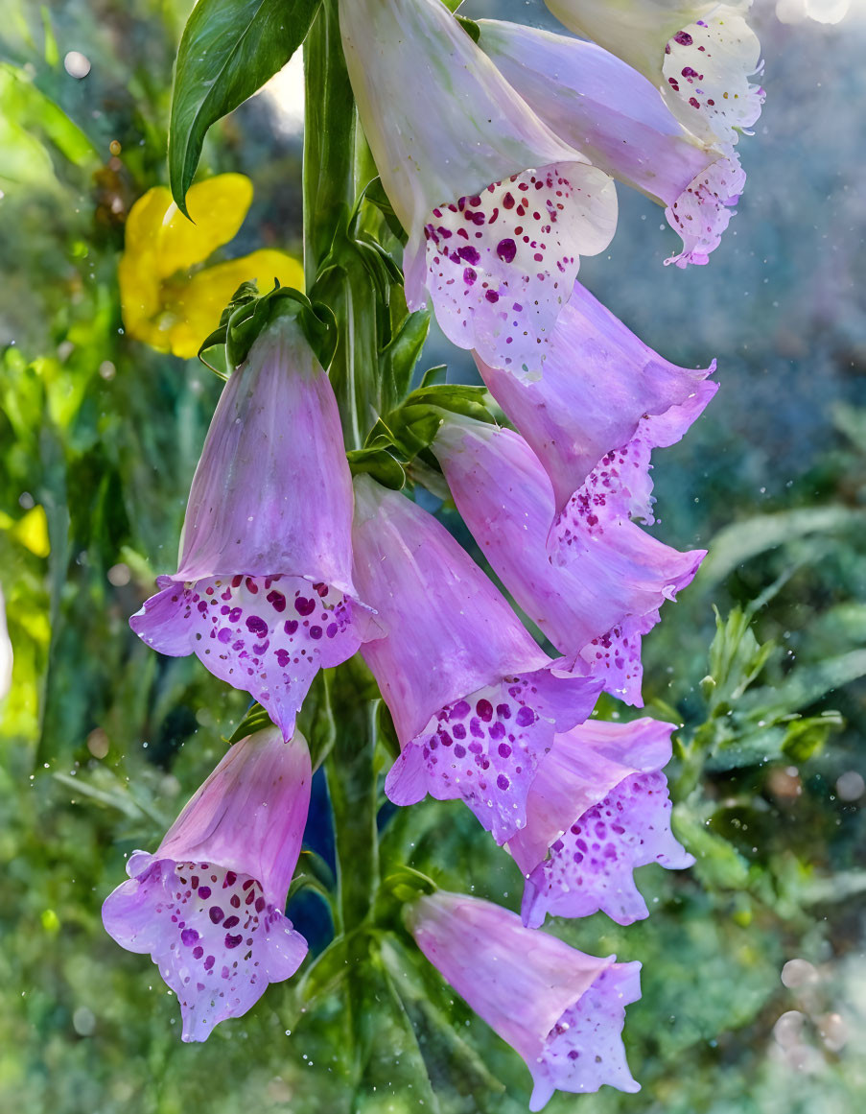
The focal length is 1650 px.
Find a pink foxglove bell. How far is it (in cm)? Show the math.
Position in the image: (268, 533)
Edges: (284, 317), (284, 734)
Apparent size = 734 - 317 = 417 px
Actual size ~ 4.5 cm
Depth = focal length * actual size / apparent size = 1650 * 4.5 / 417 = 17.8 cm
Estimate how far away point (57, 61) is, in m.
0.241
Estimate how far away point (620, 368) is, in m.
0.194
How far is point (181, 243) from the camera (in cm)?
24.6
